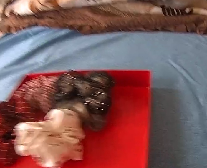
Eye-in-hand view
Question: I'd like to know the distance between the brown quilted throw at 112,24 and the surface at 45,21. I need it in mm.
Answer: 240 mm

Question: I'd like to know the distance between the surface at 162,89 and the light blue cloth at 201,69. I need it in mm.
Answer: 102 mm

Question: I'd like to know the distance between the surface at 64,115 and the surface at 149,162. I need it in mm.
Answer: 117 mm

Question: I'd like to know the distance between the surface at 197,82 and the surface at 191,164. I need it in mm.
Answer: 162 mm

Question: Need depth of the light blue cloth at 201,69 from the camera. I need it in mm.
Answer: 315 mm

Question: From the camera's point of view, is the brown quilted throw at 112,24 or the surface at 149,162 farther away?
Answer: The brown quilted throw at 112,24

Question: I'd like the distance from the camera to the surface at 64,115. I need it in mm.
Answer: 215 mm

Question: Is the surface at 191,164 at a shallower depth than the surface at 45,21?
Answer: Yep

